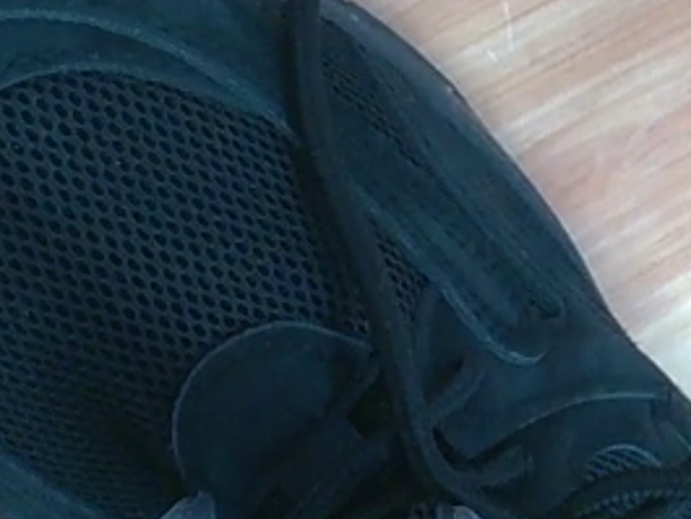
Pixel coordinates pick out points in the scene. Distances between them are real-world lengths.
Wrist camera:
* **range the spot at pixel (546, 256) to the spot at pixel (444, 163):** 24 millimetres
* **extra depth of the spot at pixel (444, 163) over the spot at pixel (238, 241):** 28 millimetres
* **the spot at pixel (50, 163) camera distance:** 133 millimetres
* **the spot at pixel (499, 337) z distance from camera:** 159 millimetres
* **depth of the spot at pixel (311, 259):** 146 millimetres
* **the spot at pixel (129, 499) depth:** 145 millimetres
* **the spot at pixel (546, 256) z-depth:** 181 millimetres
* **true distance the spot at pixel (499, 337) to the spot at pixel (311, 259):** 31 millimetres
